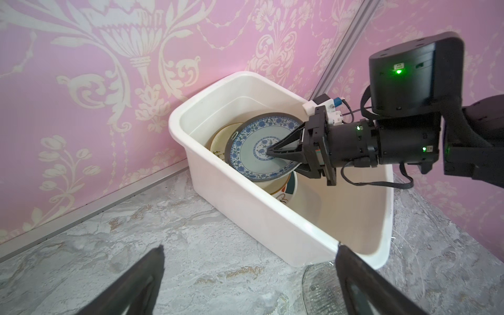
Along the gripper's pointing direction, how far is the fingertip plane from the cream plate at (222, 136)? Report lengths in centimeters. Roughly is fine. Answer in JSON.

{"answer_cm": 31}

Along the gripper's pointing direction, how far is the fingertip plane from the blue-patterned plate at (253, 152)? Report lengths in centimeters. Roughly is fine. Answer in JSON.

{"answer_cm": 24}

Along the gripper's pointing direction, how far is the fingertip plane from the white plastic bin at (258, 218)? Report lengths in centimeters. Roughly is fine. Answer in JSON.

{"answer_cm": 14}

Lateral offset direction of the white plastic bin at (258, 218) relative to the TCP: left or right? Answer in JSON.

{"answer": "right"}

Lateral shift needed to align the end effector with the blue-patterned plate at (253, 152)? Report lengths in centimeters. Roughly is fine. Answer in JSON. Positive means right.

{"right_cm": 1}

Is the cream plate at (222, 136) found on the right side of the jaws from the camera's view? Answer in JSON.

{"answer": false}

